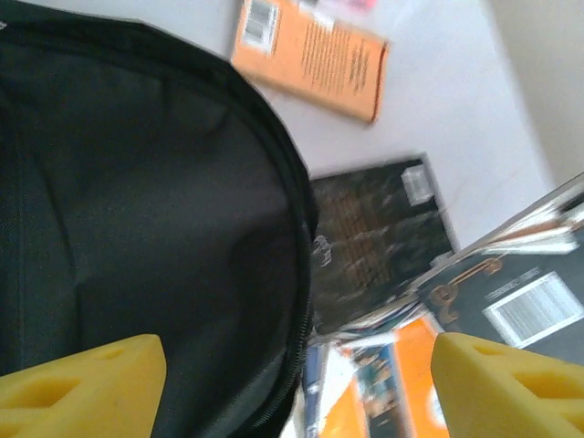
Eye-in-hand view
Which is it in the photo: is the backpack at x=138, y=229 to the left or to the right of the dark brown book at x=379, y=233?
Left.
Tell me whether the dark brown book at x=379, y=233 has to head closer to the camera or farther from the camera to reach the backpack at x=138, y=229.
Closer.
